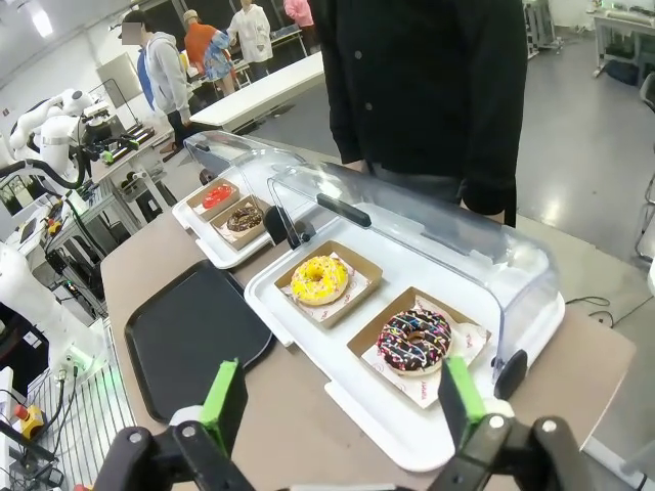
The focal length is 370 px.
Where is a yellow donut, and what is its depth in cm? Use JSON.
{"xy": [319, 280], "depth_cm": 58.6}
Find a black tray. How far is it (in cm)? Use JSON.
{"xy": [199, 324], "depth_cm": 69.7}
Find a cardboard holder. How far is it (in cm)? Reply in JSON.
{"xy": [372, 271], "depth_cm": 55.4}
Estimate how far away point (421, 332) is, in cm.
43.4
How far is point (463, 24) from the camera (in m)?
0.392
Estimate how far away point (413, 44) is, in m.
0.448
